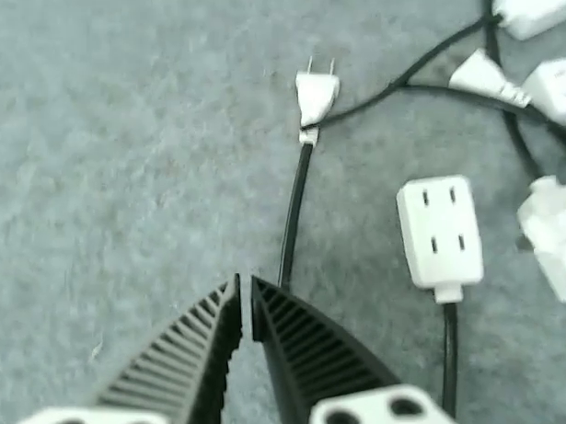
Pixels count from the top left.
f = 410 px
What's the depth to the surface at column 319, row 27?
a. 254 millimeters b. 430 millimeters c. 151 millimeters d. 89 millimeters
a. 254 millimeters
Is the surface at column 426, row 414 nearer to the point the photo was taken from than the surface at column 496, row 49?
a. Yes b. No
a. Yes
Depth difference? the surface at column 61, row 154 vs. the surface at column 104, row 328.
a. 146 millimeters b. 303 millimeters c. 34 millimeters d. 71 millimeters
c. 34 millimeters
The surface at column 537, row 43 — depth?
a. 239 millimeters b. 426 millimeters
a. 239 millimeters
Depth to the surface at column 389, row 29, please.
a. 509 millimeters b. 250 millimeters
b. 250 millimeters
Please compute the straight-line distance between the surface at column 496, row 49 and the surface at column 319, row 27.
a. 101 millimeters b. 163 millimeters c. 39 millimeters d. 62 millimeters
a. 101 millimeters
The surface at column 104, row 328 to the surface at column 426, row 414, how far?
a. 107 millimeters b. 175 millimeters c. 288 millimeters d. 65 millimeters
b. 175 millimeters
Find the real distance, not the image one, between the surface at column 389, row 29 and the surface at column 61, row 154.
a. 115 millimeters b. 364 millimeters c. 205 millimeters d. 646 millimeters
c. 205 millimeters
